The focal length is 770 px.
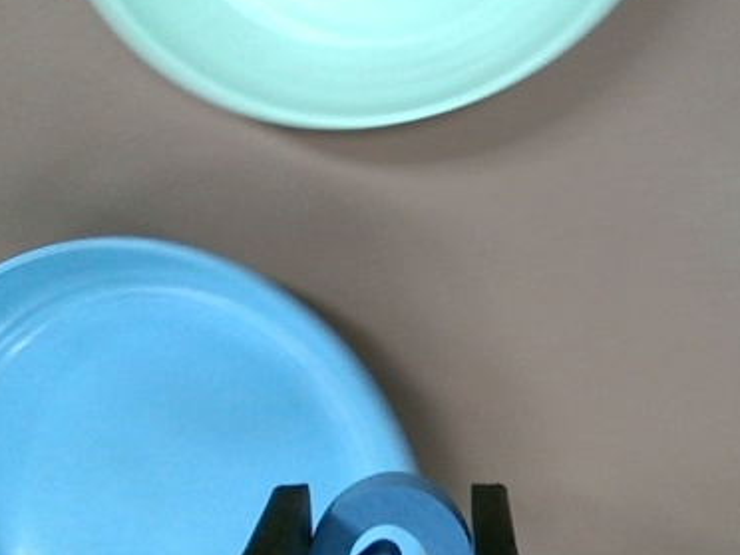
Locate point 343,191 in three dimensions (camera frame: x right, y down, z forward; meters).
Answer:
(-0.009, -0.030, 0.266)

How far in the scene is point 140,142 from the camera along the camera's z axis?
0.927ft

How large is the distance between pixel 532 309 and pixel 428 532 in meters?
0.122

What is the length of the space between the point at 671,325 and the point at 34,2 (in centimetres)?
25.3

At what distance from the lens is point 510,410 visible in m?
0.258

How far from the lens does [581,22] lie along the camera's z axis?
22.6 centimetres

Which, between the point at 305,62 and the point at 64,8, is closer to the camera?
the point at 305,62

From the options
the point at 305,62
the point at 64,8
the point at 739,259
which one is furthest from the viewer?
the point at 64,8

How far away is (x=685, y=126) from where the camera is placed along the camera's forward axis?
238 millimetres

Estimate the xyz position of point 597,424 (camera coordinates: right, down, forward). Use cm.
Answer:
(7.6, 4.9, 25.2)

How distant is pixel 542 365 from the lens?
25.4 centimetres

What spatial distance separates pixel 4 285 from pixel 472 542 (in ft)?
0.662

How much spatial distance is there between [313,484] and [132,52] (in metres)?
0.166

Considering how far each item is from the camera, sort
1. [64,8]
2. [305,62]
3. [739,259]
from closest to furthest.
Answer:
1. [739,259]
2. [305,62]
3. [64,8]

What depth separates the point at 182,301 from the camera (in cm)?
27.6

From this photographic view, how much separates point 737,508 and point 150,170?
232mm

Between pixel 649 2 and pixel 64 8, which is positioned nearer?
pixel 649 2

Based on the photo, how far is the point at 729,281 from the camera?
0.782 feet

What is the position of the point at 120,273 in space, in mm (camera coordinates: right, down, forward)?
(-85, -2, 274)

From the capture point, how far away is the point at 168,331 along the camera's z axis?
0.918ft

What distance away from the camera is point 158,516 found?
28.4 cm

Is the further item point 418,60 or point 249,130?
point 249,130

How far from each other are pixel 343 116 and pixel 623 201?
9.5 cm
